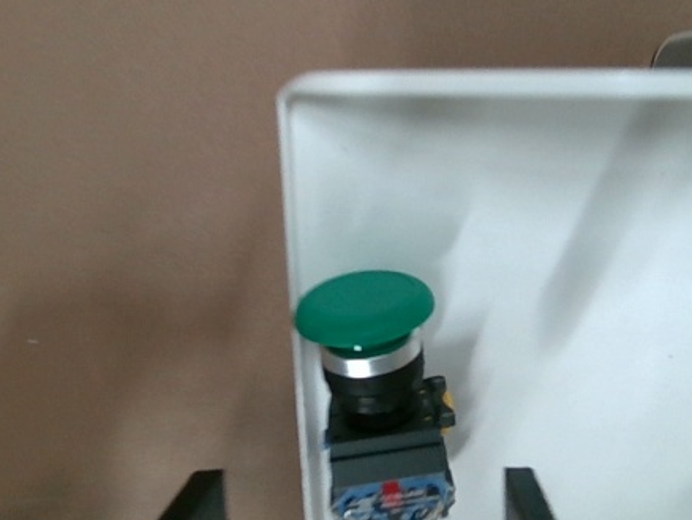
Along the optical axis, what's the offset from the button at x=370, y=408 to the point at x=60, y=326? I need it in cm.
9.9 centimeters.
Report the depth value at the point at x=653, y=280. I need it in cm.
21.2 centimeters.
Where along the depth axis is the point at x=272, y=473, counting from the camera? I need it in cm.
30.1 centimeters.
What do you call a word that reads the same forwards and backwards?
A palindrome
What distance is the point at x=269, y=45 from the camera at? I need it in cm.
24.0 centimeters.
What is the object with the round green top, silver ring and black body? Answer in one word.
Button
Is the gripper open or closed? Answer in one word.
Open
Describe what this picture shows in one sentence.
A green push button with a black body sits in a white tray on a brown surface, with two dark gripper fingers at the bottom edge.
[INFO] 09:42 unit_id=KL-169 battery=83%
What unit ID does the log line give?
KL-169
